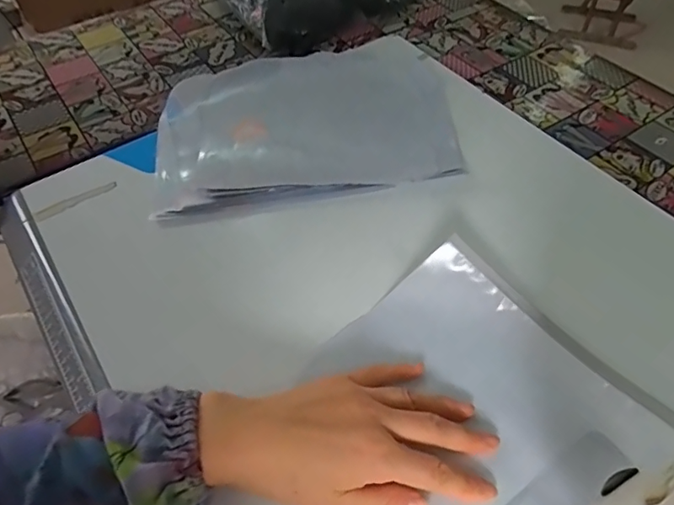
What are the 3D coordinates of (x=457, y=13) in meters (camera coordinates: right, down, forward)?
(0.174, -0.346, 0.735)

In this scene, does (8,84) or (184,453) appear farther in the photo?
(8,84)

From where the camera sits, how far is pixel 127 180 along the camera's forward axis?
1.709 ft

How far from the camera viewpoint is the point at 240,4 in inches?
27.01

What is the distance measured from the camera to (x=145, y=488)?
28.5 centimetres

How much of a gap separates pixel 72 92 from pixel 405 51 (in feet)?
1.37

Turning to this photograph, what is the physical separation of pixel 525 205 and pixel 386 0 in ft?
1.29

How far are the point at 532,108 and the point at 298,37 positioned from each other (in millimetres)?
309

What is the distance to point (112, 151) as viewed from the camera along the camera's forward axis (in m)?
0.55

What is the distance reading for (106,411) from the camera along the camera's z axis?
30.8 cm

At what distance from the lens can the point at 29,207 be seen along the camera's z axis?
503 millimetres

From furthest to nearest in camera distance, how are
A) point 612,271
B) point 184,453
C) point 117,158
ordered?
point 117,158, point 612,271, point 184,453

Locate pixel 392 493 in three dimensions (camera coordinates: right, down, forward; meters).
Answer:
(0.035, 0.154, 0.323)

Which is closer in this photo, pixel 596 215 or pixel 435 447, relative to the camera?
pixel 435 447

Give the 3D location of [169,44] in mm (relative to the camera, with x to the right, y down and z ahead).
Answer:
(-227, -283, 686)

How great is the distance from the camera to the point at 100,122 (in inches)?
22.88

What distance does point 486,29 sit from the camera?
27.80 inches

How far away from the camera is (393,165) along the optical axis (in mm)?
516

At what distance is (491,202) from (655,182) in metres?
0.19

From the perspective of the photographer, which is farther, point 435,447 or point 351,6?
point 351,6

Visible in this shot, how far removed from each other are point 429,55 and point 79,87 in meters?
0.44

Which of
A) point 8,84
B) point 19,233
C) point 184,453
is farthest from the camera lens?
point 8,84

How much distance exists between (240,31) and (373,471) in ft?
2.00
